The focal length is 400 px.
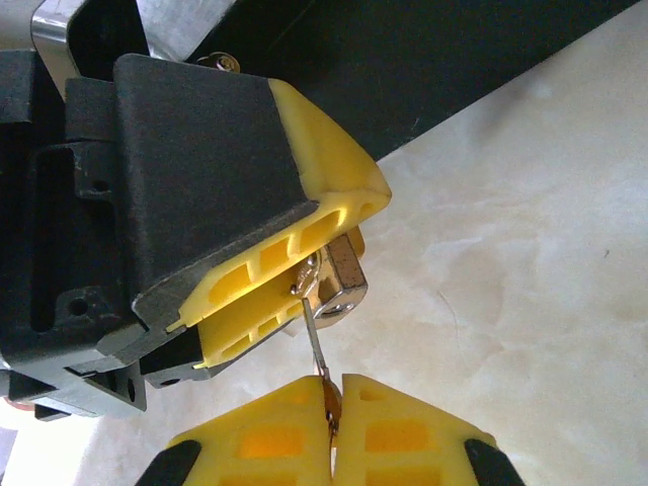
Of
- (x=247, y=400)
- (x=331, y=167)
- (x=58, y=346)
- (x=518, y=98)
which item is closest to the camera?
(x=58, y=346)

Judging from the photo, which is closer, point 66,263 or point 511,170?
point 66,263

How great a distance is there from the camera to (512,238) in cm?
12.2

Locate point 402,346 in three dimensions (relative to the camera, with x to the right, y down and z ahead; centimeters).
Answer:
(2.8, 3.5, 14.0)

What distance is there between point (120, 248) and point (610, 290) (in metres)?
0.113

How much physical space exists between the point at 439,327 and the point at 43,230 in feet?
0.366

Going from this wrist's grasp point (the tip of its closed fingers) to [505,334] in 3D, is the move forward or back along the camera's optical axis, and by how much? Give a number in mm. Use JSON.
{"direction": "forward", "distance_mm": 22}

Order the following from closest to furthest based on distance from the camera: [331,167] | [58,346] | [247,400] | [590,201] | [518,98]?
[58,346], [331,167], [590,201], [518,98], [247,400]

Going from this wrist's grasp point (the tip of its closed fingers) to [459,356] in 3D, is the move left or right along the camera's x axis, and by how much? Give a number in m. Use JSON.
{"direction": "right", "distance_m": 0.042}

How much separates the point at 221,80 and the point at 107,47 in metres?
0.065

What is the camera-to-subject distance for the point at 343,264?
0.098 m

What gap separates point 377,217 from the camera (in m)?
0.165

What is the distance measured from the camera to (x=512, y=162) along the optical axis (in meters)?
0.128

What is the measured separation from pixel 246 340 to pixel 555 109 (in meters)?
0.119

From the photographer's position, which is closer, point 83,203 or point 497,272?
point 83,203

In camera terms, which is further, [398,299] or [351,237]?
[398,299]

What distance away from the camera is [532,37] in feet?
0.406

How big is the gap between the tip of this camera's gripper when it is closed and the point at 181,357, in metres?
0.041

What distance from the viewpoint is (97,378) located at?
8.4 centimetres

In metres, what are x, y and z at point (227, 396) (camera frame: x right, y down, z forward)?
(-0.051, 0.078, 0.208)

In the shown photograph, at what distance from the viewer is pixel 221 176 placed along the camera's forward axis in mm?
75

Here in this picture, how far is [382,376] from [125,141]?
0.365 ft

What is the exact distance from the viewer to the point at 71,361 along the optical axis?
67 millimetres

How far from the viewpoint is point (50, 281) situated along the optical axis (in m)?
0.068

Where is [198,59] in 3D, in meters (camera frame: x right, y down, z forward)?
(-0.039, -0.058, 0.122)

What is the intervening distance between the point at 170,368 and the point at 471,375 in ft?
0.284

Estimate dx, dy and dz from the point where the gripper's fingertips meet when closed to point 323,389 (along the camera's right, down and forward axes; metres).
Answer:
(-0.001, -0.006, -0.011)
